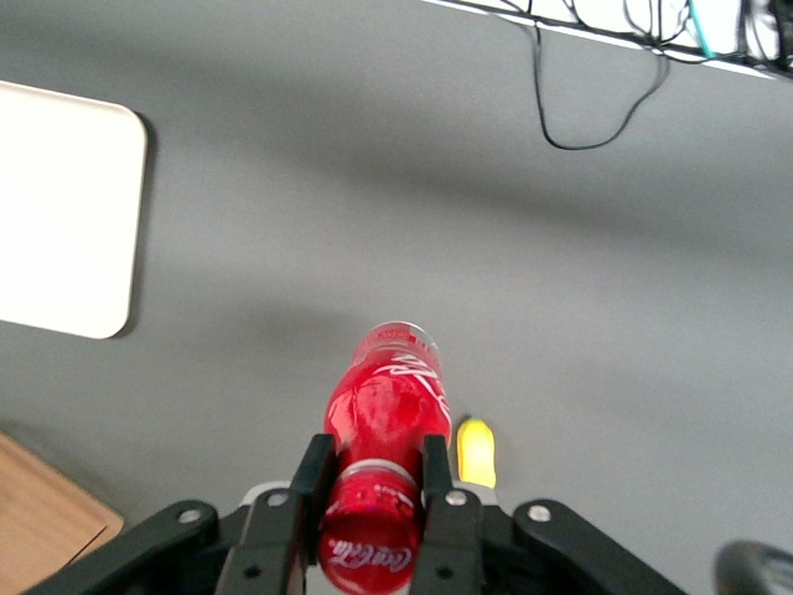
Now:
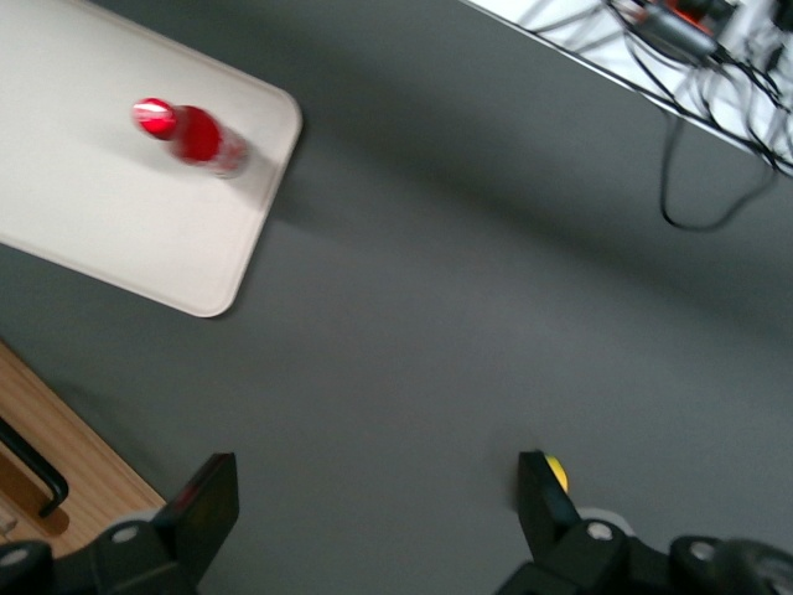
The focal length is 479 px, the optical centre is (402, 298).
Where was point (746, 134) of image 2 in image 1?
[626, 27]
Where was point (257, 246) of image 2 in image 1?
[138, 260]
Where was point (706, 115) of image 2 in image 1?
[573, 19]
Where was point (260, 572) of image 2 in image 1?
hidden
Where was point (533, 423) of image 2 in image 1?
[453, 387]
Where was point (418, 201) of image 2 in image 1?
[279, 183]
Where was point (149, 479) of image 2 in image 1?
[97, 495]
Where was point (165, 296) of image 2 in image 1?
[68, 324]
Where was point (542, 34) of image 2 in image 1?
out of view
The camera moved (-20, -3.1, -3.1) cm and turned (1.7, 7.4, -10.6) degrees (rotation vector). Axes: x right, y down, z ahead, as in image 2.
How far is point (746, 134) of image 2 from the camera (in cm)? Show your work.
Same point in image 1: (626, 27)
Lens distortion: small
Without the rotation = (626, 27) rotated by (-1.7, -7.4, 10.6) degrees = (593, 96)
Parallax in x = 593 - 746 = -153 px
Pixels from centre = 593 - 402 = 191 px
Depth = (focal length * move right - pixels from centre * move ahead) / parallax = (479 * (-20) - 191 * (-3.1)) / (-153) = (-9580 - (-592.1)) / (-153) = -8987.9 / (-153) = 58.7 cm
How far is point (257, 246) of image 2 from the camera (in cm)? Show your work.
Same point in image 1: (138, 260)
Lens distortion: small
Without the rotation = (138, 260) rotated by (-1.7, -7.4, 10.6) degrees = (64, 214)
Parallax in x = 64 - 257 = -193 px
Pixels from centre = 64 - 402 = -338 px
Depth = (focal length * move right - pixels from centre * move ahead) / parallax = (479 * (-20) - (-338) * (-3.1)) / (-193) = (-9580 - 1047.8) / (-193) = -10627.8 / (-193) = 55.1 cm
